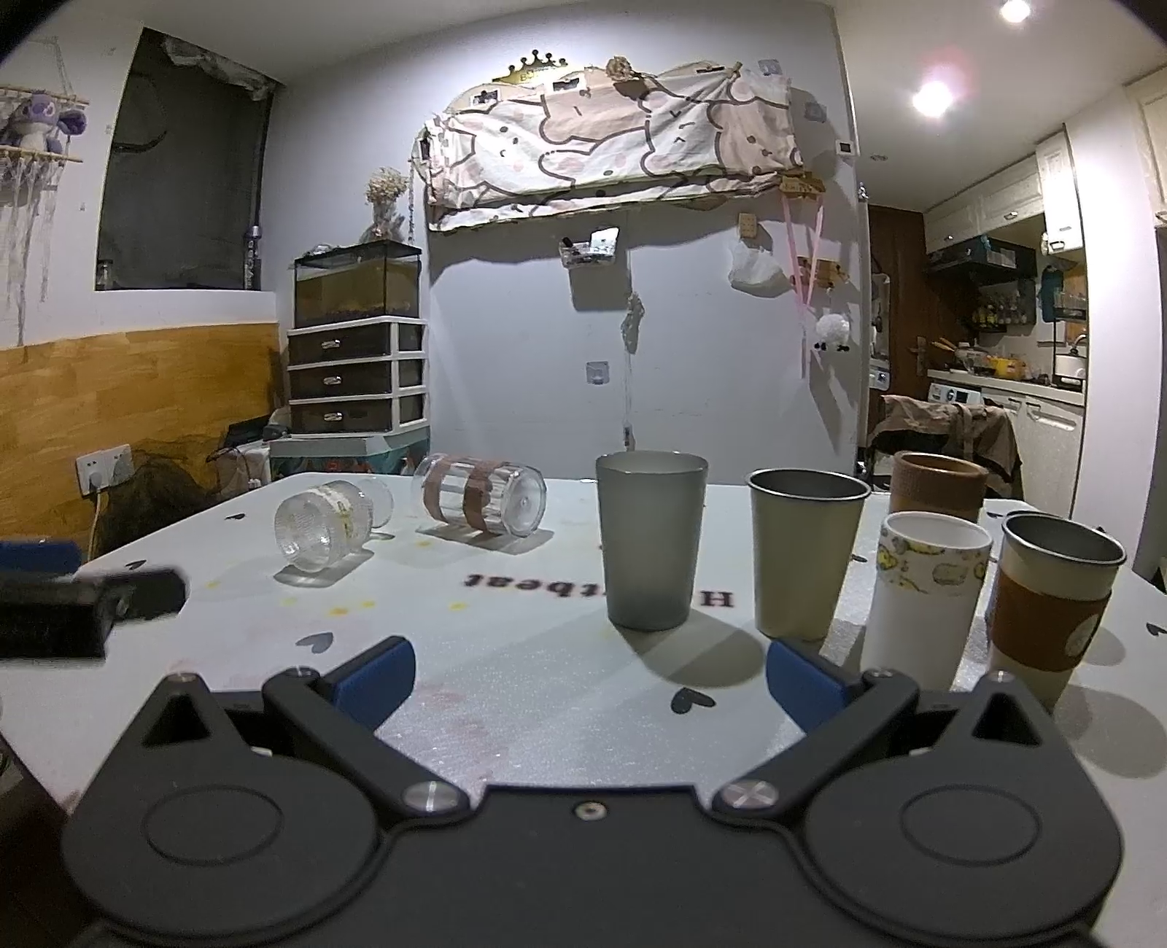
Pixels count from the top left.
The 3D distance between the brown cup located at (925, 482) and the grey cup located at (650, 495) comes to 186 millimetres.
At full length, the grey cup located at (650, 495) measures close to 127 millimetres.
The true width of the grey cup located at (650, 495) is 65 millimetres.
